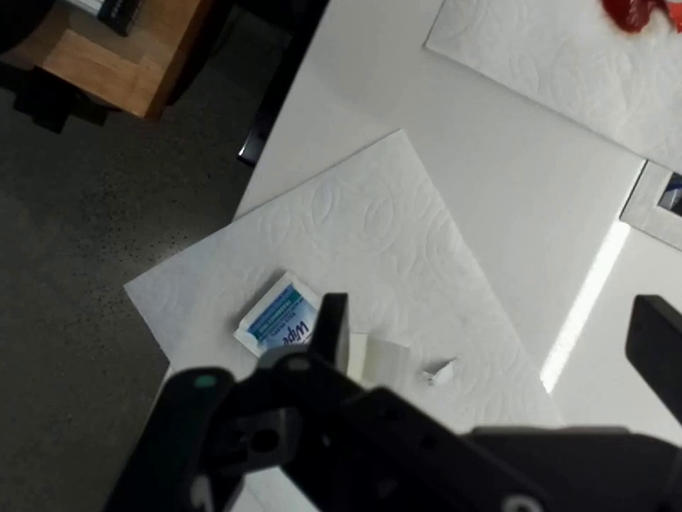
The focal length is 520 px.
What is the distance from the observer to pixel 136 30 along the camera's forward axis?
39.4 centimetres

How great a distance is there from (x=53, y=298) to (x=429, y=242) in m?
1.217

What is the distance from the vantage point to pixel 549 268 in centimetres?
29.9

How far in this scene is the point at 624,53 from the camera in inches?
11.30

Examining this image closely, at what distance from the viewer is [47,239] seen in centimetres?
126.1

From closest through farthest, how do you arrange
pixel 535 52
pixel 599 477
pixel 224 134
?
pixel 599 477 → pixel 535 52 → pixel 224 134

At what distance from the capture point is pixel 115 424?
131.8cm

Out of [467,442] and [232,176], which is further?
[232,176]

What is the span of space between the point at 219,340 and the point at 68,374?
117.3cm

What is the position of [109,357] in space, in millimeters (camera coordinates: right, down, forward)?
(-547, 242, 1299)

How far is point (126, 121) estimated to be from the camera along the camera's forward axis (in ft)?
4.011

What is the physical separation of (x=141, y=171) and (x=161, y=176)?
4.5cm

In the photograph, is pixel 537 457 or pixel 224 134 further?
pixel 224 134

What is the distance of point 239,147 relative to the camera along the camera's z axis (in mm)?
1226

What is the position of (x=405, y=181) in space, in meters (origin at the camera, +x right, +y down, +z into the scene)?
(0.037, -0.042, 0.295)

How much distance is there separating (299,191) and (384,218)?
5.0 cm

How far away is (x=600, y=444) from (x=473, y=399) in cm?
22.6

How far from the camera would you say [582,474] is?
0.082 meters

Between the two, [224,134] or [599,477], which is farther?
[224,134]

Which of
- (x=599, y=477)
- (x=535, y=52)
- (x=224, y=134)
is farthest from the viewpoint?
(x=224, y=134)

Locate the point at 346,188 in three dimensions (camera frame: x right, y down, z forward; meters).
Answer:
(0.003, -0.038, 0.296)

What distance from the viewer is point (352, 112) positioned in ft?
0.961

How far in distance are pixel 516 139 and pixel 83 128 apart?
1.171m
